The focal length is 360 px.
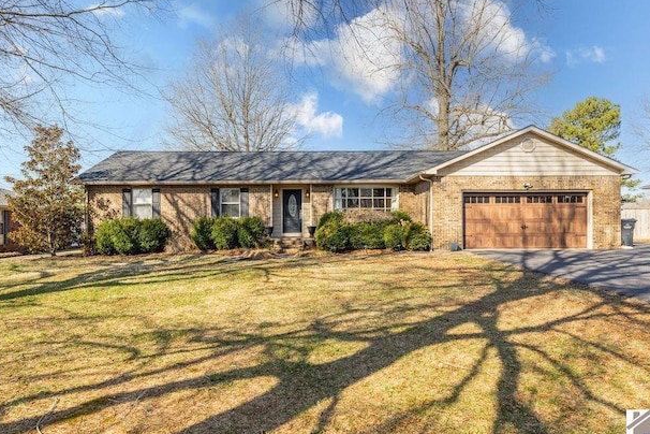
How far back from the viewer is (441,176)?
13.0m

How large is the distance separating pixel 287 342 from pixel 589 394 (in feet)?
10.3

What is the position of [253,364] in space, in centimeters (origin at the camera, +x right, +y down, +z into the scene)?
(-77, 160, 391)

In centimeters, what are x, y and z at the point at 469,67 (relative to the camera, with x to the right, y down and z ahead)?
(917, -951, 2277)

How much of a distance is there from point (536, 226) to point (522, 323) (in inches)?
380

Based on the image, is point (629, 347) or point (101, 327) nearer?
point (629, 347)

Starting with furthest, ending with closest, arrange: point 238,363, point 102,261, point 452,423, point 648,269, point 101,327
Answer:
point 102,261
point 648,269
point 101,327
point 238,363
point 452,423

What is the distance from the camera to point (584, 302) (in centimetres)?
585

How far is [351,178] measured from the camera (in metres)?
15.2

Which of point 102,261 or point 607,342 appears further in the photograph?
point 102,261

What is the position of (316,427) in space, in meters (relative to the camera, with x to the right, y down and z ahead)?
(-0.06, 1.63, 2.79)

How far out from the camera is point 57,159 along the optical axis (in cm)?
1495

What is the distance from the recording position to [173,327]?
5248mm

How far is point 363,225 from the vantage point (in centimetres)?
1384

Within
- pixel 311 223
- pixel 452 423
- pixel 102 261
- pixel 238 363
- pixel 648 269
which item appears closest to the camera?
pixel 452 423

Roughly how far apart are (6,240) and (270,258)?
15.7 meters

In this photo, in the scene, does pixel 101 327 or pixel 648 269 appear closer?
pixel 101 327

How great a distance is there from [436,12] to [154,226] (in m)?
13.3

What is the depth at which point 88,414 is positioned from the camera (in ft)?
9.83

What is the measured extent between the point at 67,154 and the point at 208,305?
12.6 meters

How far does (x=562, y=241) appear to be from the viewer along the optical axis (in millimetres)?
13097

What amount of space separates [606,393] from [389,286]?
452cm

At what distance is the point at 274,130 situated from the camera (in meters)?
26.4
